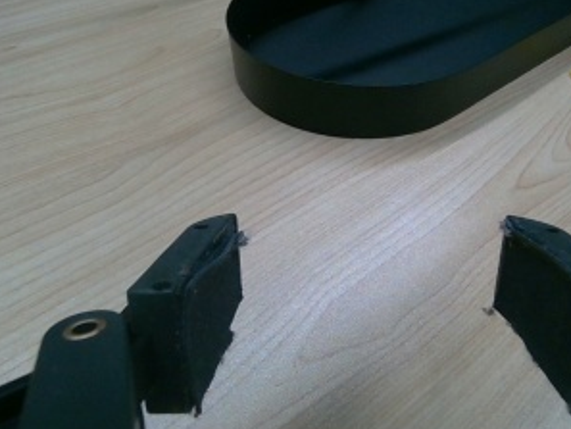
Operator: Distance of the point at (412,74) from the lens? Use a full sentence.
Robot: From where the picture was taken, the point at (412,74) is about 9.9 inches away.
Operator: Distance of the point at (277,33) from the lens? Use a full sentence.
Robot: From where the picture was taken, the point at (277,33) is about 11.3 inches away.
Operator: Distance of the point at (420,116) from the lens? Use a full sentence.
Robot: From where the picture was taken, the point at (420,116) is about 8.3 inches away.
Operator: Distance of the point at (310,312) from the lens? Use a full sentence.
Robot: From where the picture was taken, the point at (310,312) is about 6.1 inches away.
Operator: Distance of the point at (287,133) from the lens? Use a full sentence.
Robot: From where the picture was taken, the point at (287,133) is about 8.8 inches away.
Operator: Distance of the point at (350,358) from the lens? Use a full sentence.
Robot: From where the picture was taken, the point at (350,358) is about 5.6 inches away.
